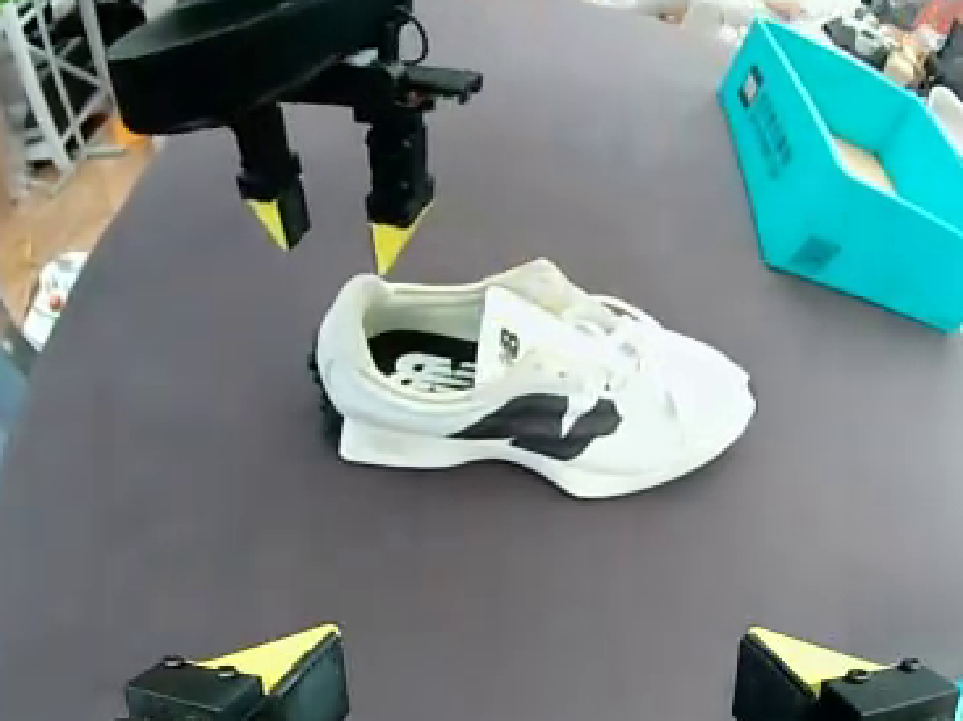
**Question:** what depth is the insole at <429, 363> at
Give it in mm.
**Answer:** 337 mm.

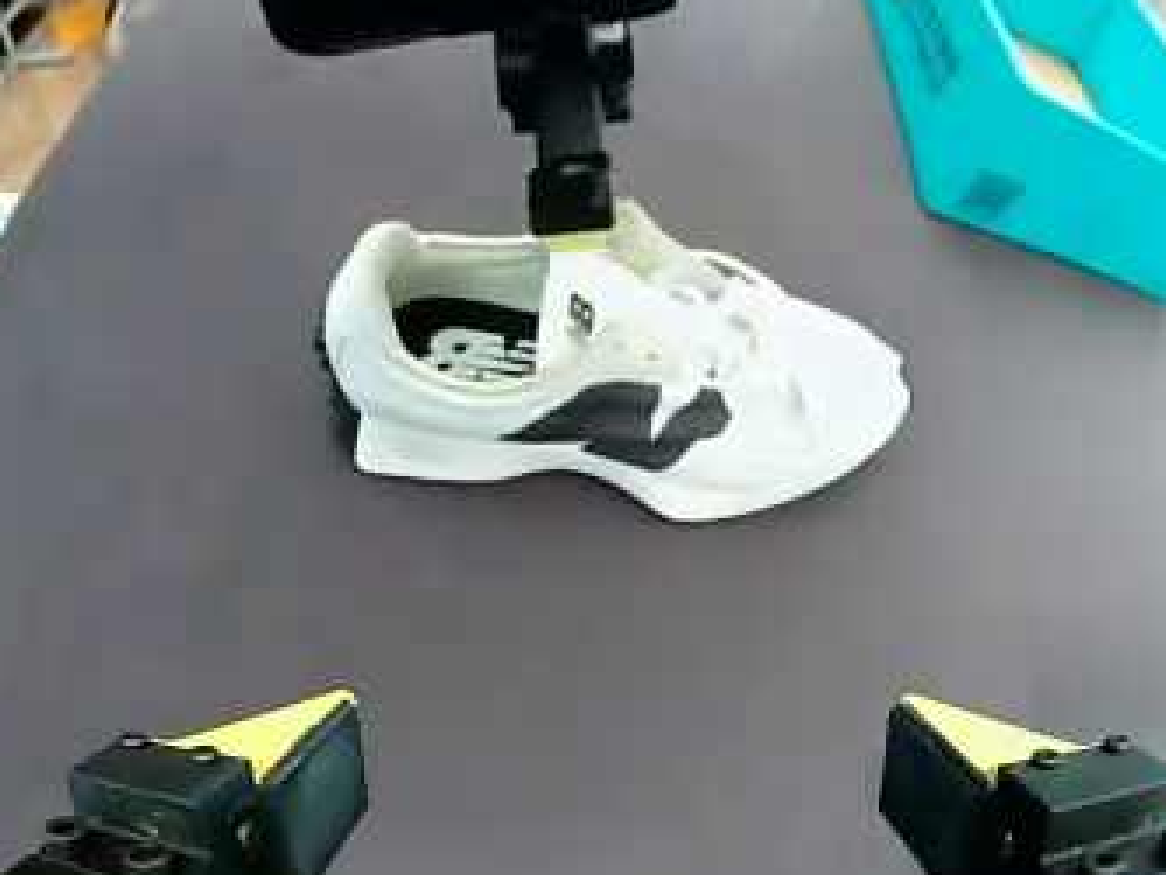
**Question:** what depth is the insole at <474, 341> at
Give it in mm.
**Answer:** 338 mm.

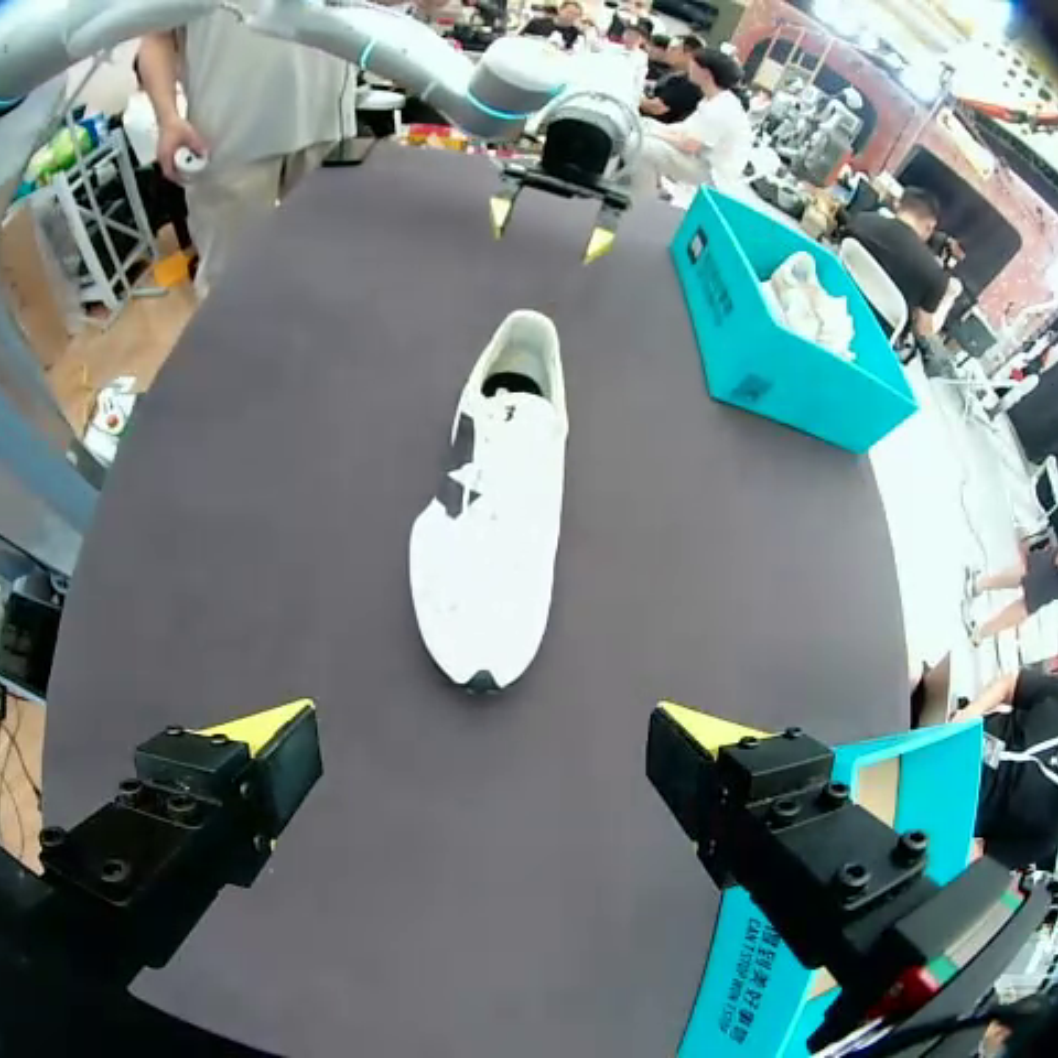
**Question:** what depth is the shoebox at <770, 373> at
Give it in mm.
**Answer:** 437 mm.

